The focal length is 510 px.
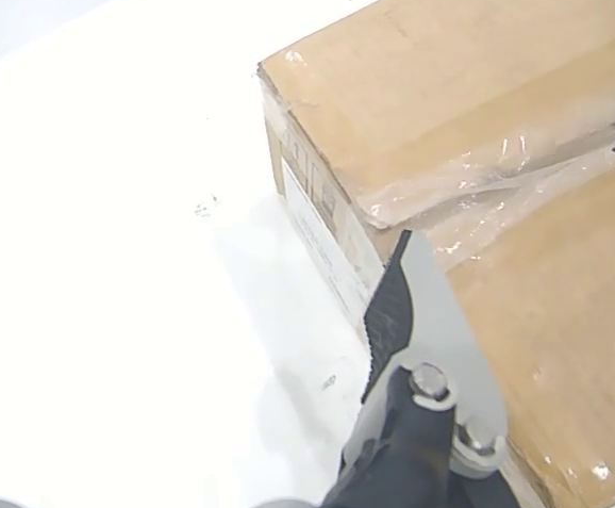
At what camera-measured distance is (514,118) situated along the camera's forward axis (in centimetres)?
27.0

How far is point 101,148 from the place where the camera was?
17.64 inches

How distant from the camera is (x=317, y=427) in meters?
0.38

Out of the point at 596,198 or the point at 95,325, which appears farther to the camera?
the point at 95,325

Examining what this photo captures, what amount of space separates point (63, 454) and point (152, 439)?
72 mm

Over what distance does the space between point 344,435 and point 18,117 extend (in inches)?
16.31

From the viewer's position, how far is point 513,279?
0.799ft

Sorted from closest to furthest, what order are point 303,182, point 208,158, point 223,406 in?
1. point 303,182
2. point 223,406
3. point 208,158

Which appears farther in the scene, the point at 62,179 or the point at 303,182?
the point at 62,179

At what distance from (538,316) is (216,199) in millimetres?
264

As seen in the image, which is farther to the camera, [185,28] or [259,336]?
[185,28]

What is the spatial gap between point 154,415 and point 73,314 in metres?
0.11

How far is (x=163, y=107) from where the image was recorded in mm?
462

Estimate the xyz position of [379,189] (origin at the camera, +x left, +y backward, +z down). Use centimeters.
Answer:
(-3.3, -25.8, -3.1)

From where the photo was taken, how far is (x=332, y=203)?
28.0 cm

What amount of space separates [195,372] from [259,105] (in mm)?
240

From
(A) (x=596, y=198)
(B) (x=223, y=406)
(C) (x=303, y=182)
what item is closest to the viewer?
(A) (x=596, y=198)

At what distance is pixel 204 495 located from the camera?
0.36 m

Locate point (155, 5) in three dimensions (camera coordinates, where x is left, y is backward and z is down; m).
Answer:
(0.151, -0.501, -0.263)

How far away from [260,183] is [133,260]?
0.413ft

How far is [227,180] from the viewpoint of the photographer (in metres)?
0.44

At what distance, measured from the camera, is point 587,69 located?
27.9 cm

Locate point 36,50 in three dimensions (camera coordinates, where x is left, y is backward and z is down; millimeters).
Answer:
(286, -486, -223)
